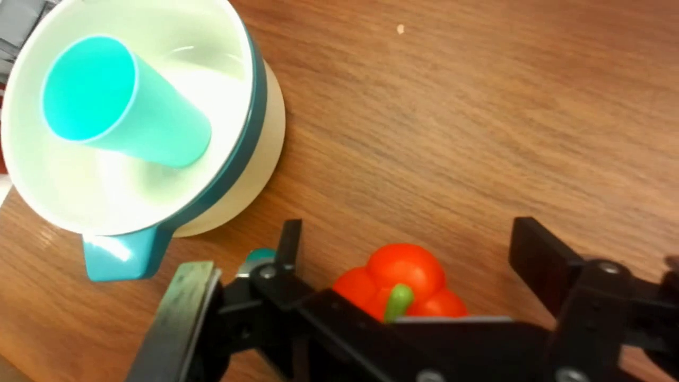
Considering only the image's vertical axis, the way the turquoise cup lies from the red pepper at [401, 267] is up.
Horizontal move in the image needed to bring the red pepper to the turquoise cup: left.
